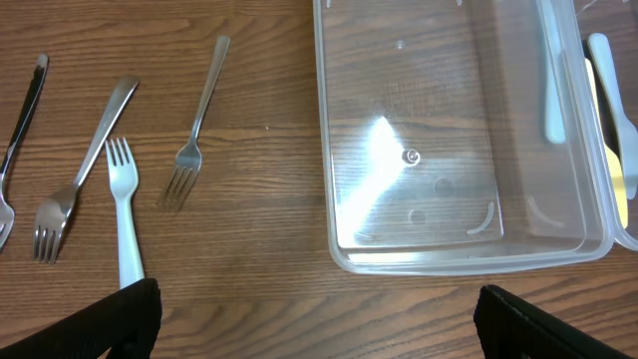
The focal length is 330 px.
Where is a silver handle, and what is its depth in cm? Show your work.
Position in the image: (127, 85)
Opposite edges: (72, 182), (131, 76)
Size in pixels = √((131 − 72)² + (182 − 76)²) = 121 px
Actual size ≈ 11.4 cm
Depth = focal length × actual size ÷ size in pixels = 330 × 11.4 ÷ 121 = 31.1 cm
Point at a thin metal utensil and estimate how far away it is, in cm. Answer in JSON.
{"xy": [54, 214], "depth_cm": 28.0}
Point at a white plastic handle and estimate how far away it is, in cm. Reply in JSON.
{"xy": [132, 270], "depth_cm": 27.8}
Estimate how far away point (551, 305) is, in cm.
29.1
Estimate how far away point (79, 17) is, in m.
0.327
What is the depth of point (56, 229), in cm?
27.9
